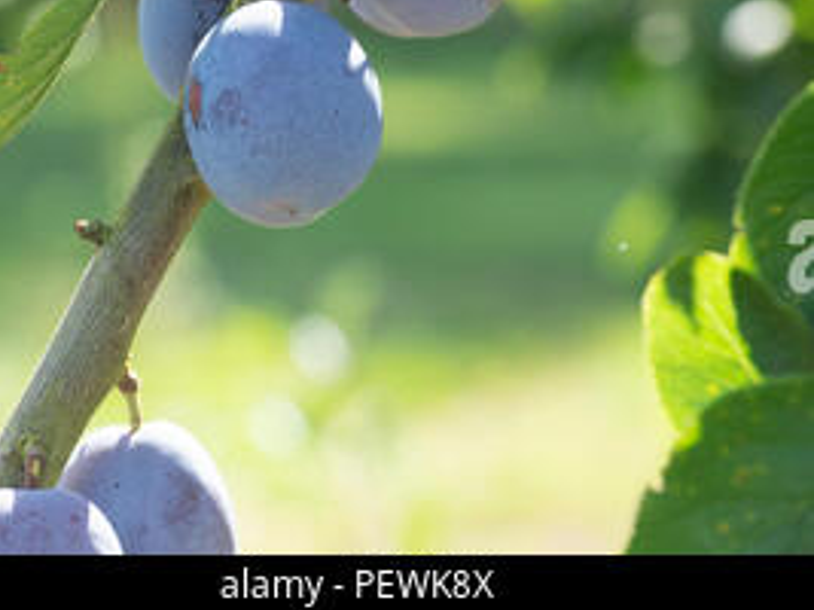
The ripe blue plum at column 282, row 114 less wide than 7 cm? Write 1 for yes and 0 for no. 1
